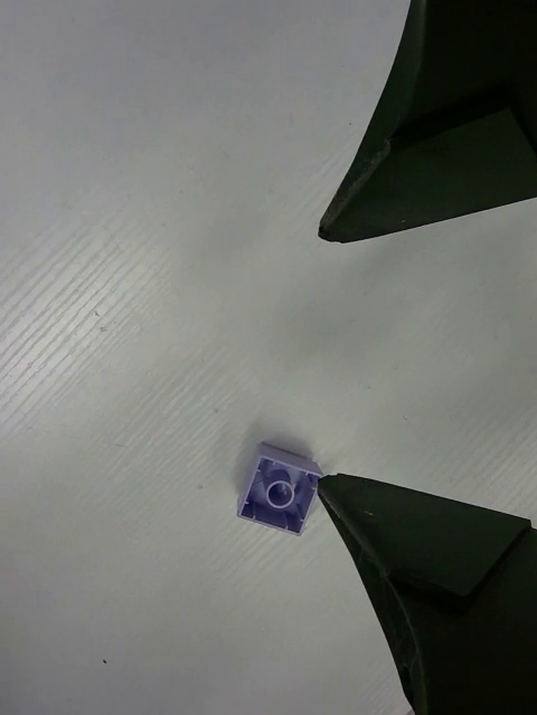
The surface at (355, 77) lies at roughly 8.3 inches from the camera.
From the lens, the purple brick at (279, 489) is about 8.2 inches away.
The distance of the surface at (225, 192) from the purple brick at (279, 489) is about 5.7 inches.
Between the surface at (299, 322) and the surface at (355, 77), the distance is 4.8 inches.
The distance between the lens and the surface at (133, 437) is 8.5 inches.
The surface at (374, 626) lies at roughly 9.2 inches from the camera.
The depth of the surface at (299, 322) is 8.6 inches.
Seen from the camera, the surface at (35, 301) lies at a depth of 8.2 inches.
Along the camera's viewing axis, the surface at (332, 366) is 8.7 inches out.
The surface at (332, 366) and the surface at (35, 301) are 5.8 inches apart.
